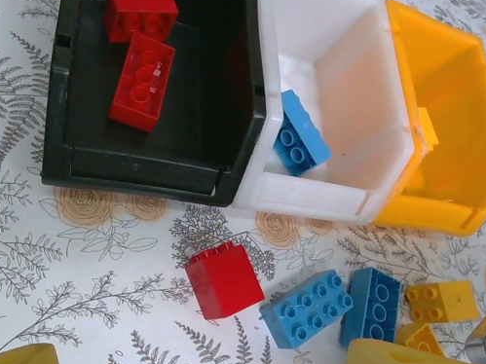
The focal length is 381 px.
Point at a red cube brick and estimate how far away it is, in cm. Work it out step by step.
Position in the image: (223, 280)
Endpoints: (211, 248), (236, 312)
Size in the image = √((236 − 211)² + (312 − 248)²) = 69 px
Physical size ≈ 4.3 cm
Depth = focal length × physical size ÷ size in the image = 381 × 4.3 ÷ 69 = 23.7 cm
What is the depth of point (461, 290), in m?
0.310
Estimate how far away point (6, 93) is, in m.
0.250
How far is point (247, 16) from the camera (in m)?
0.243
